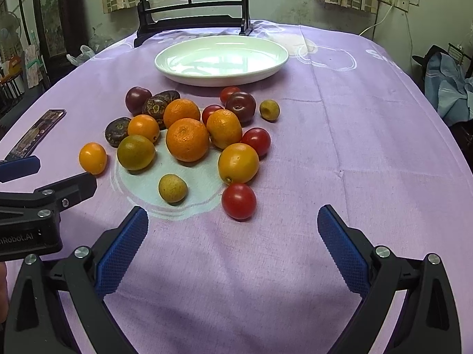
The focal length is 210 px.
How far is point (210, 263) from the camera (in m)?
0.145
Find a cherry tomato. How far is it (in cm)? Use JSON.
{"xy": [239, 201], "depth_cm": 16.3}
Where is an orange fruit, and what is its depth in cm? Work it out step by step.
Location: (238, 163)
Opposite edges: (217, 165), (259, 161)
Apparent size = √((259 - 217)² + (165 - 161)²) = 42 px
Actual size ≈ 3.7 cm
Depth = focal length · actual size / apparent size = 210 · 3.7 / 42 = 18.5 cm
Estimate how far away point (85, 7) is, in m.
1.073
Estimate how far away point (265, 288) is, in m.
0.130
